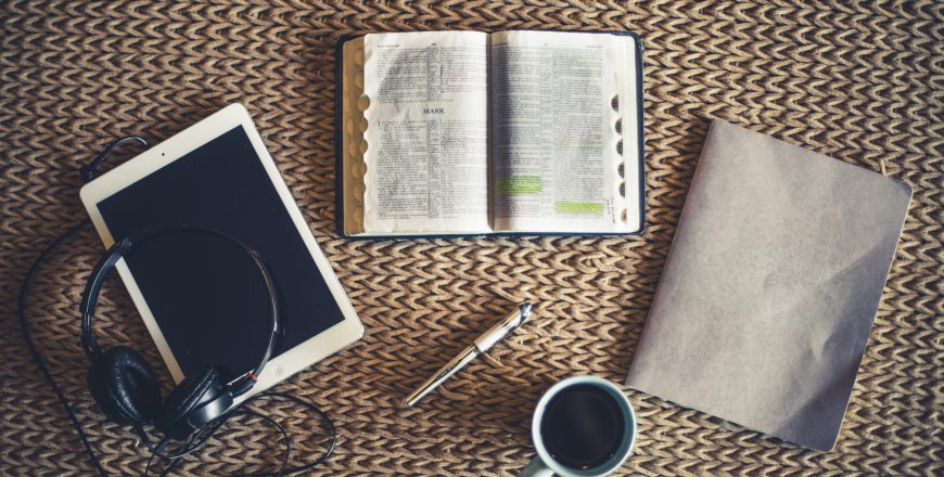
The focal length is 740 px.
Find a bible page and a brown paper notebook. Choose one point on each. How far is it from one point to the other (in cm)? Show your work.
Bible page: at (425, 133), depth ≈ 69.3 cm
Brown paper notebook: at (769, 287), depth ≈ 68.6 cm
Offset in the image plane ≈ 34.9 cm
Depth offset = 69.3 − 68.6 = 0.7 cm
Total distance = √(offset in the image plane² + depth offset²) = √(34.9² + 0.7²) = 34.9 cm
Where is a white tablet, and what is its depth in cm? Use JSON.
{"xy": [216, 275], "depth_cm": 68.7}
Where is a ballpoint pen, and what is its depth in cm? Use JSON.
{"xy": [472, 351], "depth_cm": 67.4}
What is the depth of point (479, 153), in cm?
69.5
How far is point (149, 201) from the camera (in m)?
0.697
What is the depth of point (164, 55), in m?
0.728
